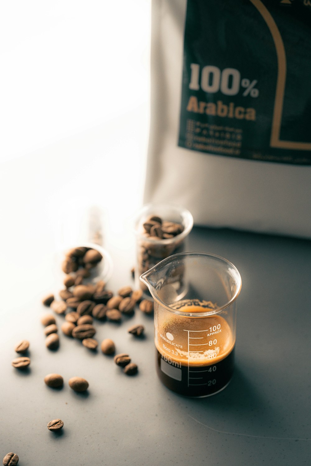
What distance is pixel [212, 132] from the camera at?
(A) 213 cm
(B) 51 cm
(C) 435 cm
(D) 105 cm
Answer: B
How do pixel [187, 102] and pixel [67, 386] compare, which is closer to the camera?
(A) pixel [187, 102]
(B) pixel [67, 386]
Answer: B
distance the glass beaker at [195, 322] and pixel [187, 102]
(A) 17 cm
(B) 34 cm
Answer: A
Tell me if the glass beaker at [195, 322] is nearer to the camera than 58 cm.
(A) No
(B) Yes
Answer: B
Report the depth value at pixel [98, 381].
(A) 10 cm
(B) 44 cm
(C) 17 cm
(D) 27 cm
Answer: B
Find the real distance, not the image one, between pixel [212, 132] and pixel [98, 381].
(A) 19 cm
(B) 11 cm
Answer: A
